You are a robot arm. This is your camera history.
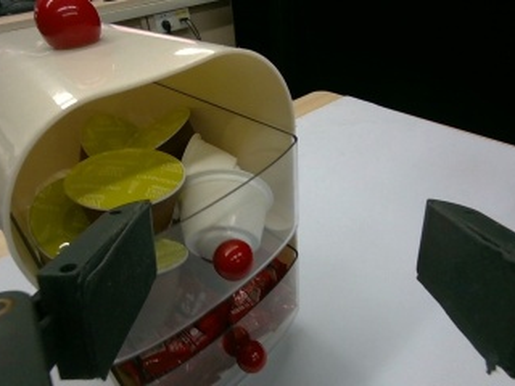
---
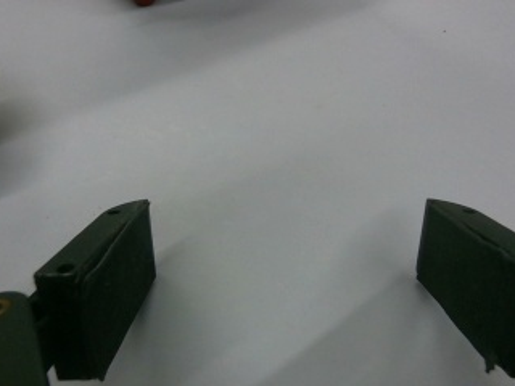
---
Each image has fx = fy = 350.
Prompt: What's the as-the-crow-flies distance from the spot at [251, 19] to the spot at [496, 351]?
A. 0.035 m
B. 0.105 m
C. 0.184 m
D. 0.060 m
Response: C

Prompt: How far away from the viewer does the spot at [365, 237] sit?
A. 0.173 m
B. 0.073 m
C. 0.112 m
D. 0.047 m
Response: C

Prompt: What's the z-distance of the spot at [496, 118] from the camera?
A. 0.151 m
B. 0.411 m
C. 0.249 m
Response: A

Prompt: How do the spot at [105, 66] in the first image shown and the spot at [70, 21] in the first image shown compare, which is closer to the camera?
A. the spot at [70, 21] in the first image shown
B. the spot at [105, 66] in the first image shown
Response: B

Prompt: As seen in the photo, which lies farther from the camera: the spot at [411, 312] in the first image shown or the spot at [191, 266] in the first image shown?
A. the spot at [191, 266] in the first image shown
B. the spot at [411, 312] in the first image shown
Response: B

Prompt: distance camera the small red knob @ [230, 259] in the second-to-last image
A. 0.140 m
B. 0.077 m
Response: A

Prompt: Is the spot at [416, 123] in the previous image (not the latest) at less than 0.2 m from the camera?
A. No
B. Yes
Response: A

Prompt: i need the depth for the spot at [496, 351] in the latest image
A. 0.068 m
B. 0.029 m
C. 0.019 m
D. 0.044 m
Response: A

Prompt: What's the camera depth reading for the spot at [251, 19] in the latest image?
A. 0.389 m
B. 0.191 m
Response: B

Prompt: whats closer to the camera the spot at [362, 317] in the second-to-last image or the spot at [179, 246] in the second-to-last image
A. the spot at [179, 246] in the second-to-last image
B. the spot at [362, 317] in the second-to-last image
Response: A

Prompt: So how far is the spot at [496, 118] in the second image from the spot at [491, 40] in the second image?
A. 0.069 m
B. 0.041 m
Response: A

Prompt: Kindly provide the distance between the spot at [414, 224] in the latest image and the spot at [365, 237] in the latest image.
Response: 0.018 m

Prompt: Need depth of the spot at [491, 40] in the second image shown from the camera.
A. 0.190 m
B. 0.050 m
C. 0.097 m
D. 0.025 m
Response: A

